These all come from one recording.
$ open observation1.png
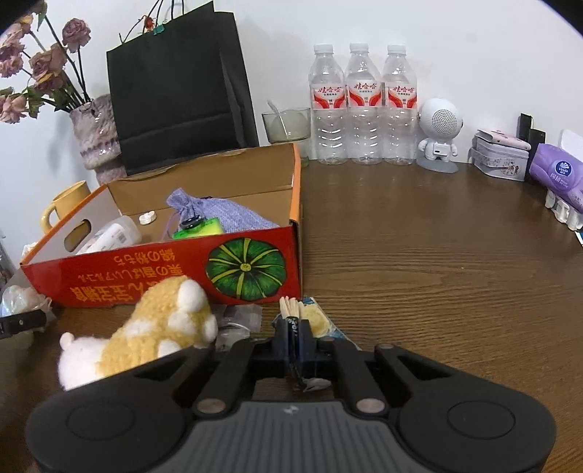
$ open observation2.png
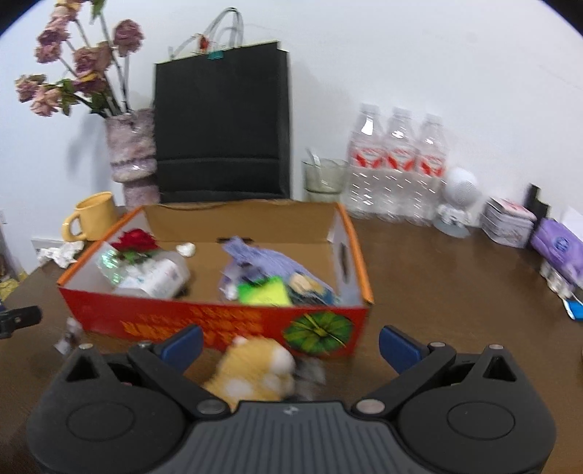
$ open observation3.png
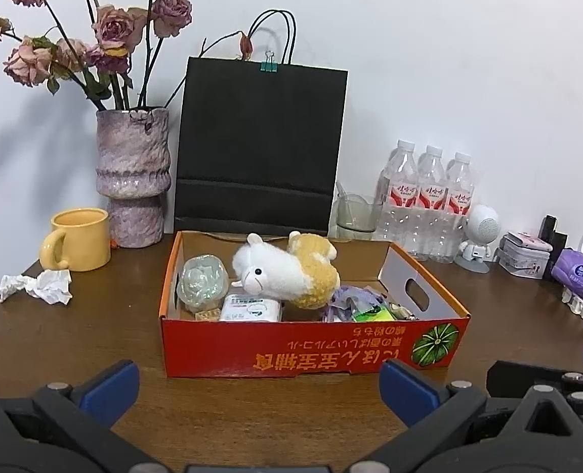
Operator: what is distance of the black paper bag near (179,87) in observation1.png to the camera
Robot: That's 13.7 inches.
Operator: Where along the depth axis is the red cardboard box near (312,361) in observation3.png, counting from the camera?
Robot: 14.1 inches, roughly.
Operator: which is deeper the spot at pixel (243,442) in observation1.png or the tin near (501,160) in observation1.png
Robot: The tin near (501,160) in observation1.png is deeper.
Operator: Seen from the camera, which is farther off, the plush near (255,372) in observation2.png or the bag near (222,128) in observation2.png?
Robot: The bag, by depth.
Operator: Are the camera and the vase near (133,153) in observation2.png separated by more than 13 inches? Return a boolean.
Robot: true
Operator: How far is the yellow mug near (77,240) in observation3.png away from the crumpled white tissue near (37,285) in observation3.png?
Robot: That's roughly 3.7 inches.
